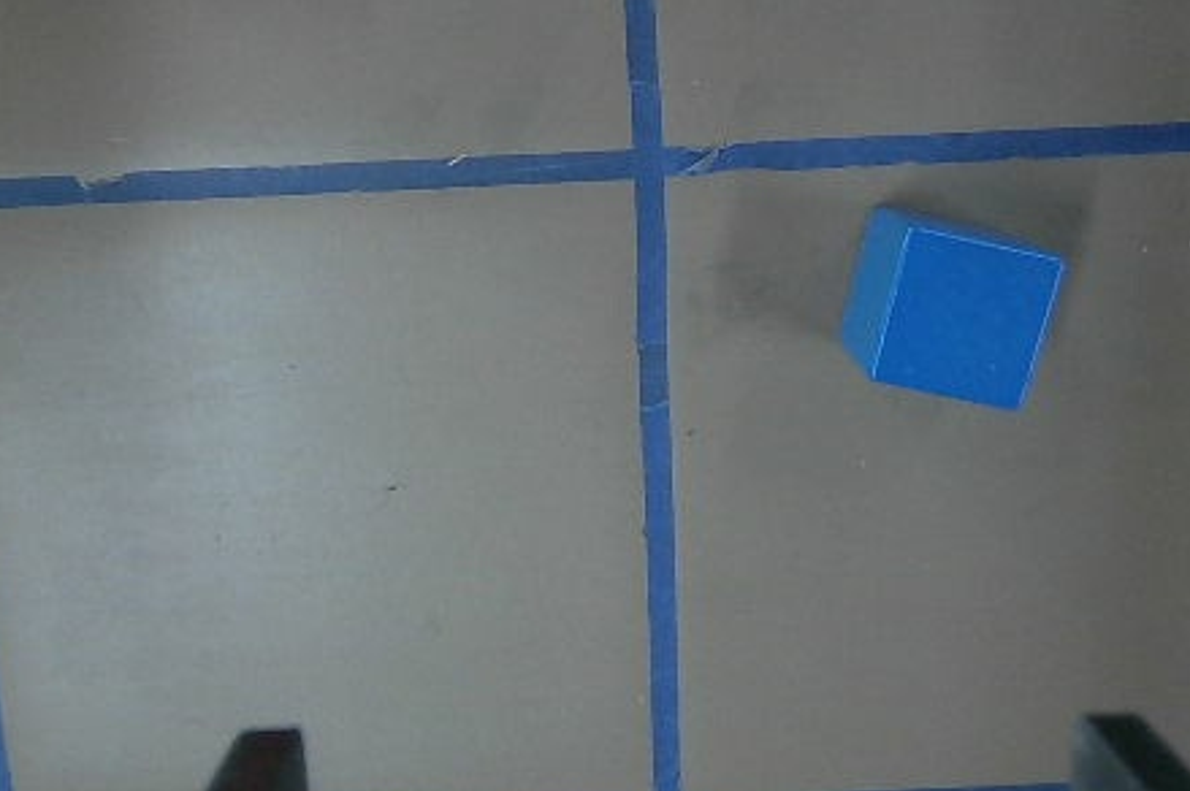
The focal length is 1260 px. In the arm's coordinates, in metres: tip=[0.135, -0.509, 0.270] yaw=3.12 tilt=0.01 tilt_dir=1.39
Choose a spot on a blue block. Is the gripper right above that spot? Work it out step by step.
Blue block: at (947, 315)
Spot straight below the gripper: (626, 367)
Error right in the image ≈ 0.096 m
Error up in the image ≈ 0.023 m
Image right, in the arm's axes = (cos(yaw), sin(yaw)) = (cos(3.12), sin(3.12)) = (-1.000, 0.022)
Image up, in the arm's axes = (-sin(yaw), cos(yaw)) = (-0.022, -1.000)
Move = error right × image right + error up × image up = 0.096 × (-1.000, 0.022) + 0.023 × (-0.022, -1.000) = (-0.097, -0.021) m
Goal = tip + move = (0.135, -0.509) + (-0.097, -0.021) = (0.038, -0.530) m
Length of the move = √((-0.097)² + (-0.021)²) = 0.099 m
Lined up (within 0.02 m)? 0.099 ≥ 0.02, so no
